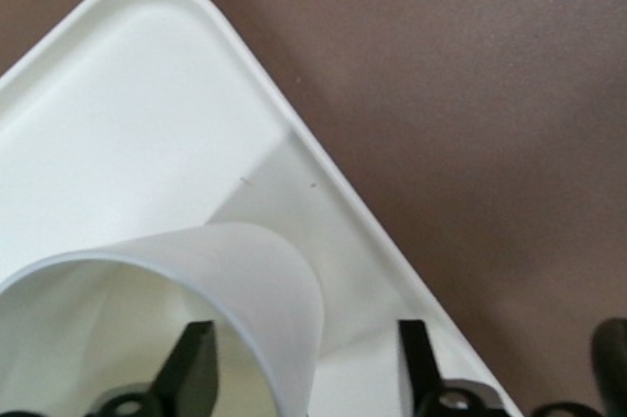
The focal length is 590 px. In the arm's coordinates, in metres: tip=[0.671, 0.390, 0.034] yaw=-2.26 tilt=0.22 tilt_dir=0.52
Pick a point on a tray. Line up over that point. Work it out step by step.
Tray: at (142, 124)
Going straight down, the gripper lands at: (304, 347)
Offset right in the picture ~ -0.065 m
Offset up in the picture ~ 0.062 m
Picture right, in the arm's axes = (cos(yaw), sin(yaw)) = (cos(-2.26), sin(-2.26)) = (-0.636, -0.772)
Picture up, in the arm's axes = (-sin(yaw), cos(yaw)) = (0.772, -0.636)
Move = offset right * picture right + offset up * picture up = -0.065 * (-0.636, -0.772) + 0.062 * (0.772, -0.636) = (0.089, 0.011) m
Goal = tip + move = (0.671, 0.390) + (0.089, 0.011) = (0.760, 0.401) m
Length of the move = sqrt(0.089**2 + 0.011**2) = 0.090 m
Lined up before the move (within 0.02 m)? 0.090 >= 0.02, so no
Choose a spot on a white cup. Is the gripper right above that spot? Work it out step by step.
White cup: at (84, 324)
Going straight down, the gripper lands at: (304, 347)
Offset right in the picture ~ -0.066 m
Offset up in the picture ~ 0.004 m
Picture right, in the arm's axes = (cos(yaw), sin(yaw)) = (cos(-2.26), sin(-2.26)) = (-0.636, -0.772)
Picture up, in the arm's axes = (-sin(yaw), cos(yaw)) = (0.772, -0.636)
Move = offset right * picture right + offset up * picture up = -0.066 * (-0.636, -0.772) + 0.004 * (0.772, -0.636) = (0.045, 0.048) m
Goal = tip + move = (0.671, 0.390) + (0.045, 0.048) = (0.716, 0.438) m
Length of the move = sqrt(0.045**2 + 0.048**2) = 0.066 m
Lined up (within 0.02 m)? 0.066 >= 0.02, so no
